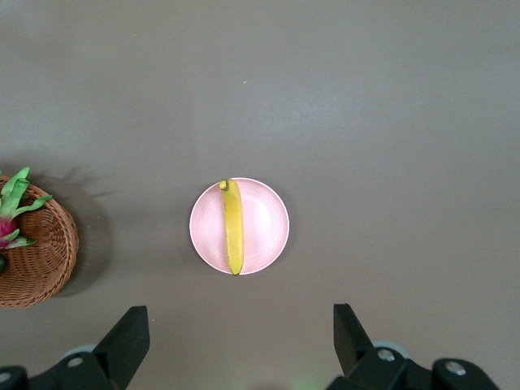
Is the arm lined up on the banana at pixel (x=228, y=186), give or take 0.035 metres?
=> No.
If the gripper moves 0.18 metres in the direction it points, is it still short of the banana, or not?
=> Yes.
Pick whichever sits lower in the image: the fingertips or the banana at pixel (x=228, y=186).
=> The fingertips.
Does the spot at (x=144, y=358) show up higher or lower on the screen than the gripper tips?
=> Lower.
